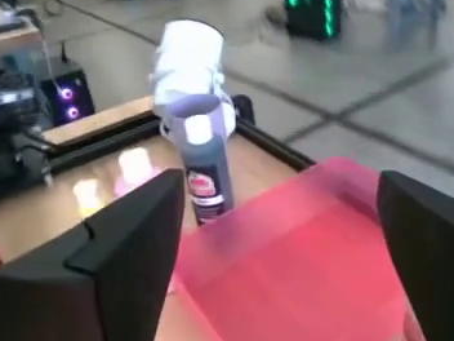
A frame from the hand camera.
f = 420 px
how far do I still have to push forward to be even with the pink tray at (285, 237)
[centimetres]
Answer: 32.7 cm
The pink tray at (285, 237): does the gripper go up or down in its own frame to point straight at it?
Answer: down
